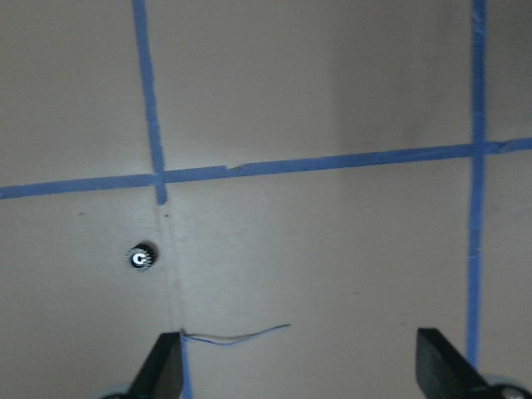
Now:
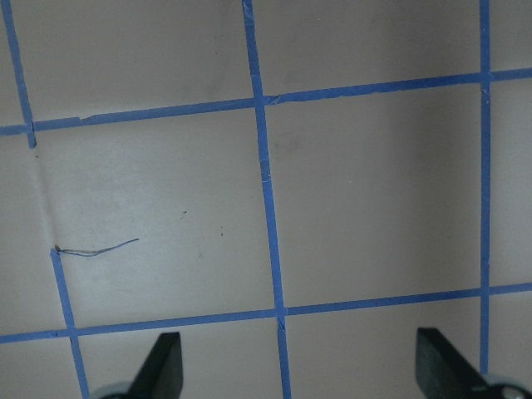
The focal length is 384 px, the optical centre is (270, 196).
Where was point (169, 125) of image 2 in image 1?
[347, 179]
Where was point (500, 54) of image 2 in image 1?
out of view
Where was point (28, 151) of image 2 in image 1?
[156, 208]
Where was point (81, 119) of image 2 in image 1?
[228, 168]
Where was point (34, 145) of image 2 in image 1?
[164, 201]
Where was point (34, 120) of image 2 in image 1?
[166, 168]
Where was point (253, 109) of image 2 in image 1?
[469, 159]
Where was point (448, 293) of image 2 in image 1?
out of view
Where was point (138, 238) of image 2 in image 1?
[289, 324]
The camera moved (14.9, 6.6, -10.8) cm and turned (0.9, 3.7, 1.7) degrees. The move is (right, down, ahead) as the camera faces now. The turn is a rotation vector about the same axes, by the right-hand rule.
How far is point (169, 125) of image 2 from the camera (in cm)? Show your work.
Match in image 1: (347, 179)
Lens distortion: small
Without the rotation = (347, 179) rotated by (-0.9, -3.7, -1.7) degrees = (321, 183)
Disparity in x = 321 - 169 = 152 px
Pixels from centre = 321 - 270 = 51 px
Depth = (focal length * move right - pixels from centre * move ahead) / disparity = (384 * 14.9 - 51 * (-10.8)) / 152 = (5721.6 - (-550.8)) / 152 = 6272.4 / 152 = 41.3 cm
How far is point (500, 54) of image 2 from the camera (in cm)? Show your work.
Match in image 1: out of view, so can't triangulate
Estimated depth: about 40.0 cm
